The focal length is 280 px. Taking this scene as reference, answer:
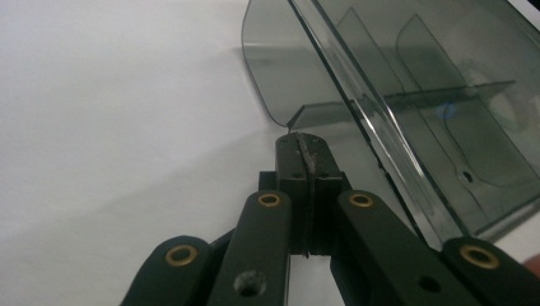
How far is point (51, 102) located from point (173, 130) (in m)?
0.043

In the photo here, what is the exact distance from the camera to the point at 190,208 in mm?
99

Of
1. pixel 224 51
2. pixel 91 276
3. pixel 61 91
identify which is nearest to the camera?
pixel 91 276

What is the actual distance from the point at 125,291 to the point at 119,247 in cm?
1.3

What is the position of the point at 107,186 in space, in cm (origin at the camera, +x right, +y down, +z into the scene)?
(-5.5, 1.1, 9.3)

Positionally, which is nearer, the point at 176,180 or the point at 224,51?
the point at 176,180

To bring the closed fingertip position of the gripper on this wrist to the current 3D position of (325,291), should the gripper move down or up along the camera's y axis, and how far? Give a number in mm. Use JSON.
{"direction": "down", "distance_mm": 50}

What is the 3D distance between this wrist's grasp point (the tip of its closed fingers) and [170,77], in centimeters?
6.6

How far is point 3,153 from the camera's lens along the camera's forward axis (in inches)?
3.38

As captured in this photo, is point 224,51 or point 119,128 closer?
point 119,128

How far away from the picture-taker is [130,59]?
11.9 cm

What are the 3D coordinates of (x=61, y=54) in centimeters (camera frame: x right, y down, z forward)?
(-8.2, -3.9, 10.8)

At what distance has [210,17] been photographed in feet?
0.490

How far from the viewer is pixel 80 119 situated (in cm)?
10.0

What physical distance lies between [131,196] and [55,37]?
0.075m

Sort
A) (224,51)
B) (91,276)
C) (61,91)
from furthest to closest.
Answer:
1. (224,51)
2. (61,91)
3. (91,276)

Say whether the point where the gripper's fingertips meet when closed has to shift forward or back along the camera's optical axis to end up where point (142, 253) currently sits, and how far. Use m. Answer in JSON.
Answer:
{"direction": "back", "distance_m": 0.024}

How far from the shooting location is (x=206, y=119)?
4.70 inches

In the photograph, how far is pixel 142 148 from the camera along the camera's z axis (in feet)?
0.337

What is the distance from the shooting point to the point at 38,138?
9.2 centimetres

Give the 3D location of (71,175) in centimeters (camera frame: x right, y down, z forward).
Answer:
(-6.5, 0.7, 9.0)

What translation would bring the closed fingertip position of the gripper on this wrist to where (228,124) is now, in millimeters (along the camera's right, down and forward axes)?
(-28, -15, 11)

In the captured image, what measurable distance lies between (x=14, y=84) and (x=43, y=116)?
16 mm

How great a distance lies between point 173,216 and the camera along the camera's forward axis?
9.6 centimetres

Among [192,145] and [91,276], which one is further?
[192,145]

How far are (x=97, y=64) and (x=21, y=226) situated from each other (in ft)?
0.217

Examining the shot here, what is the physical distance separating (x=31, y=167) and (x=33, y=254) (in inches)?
1.07
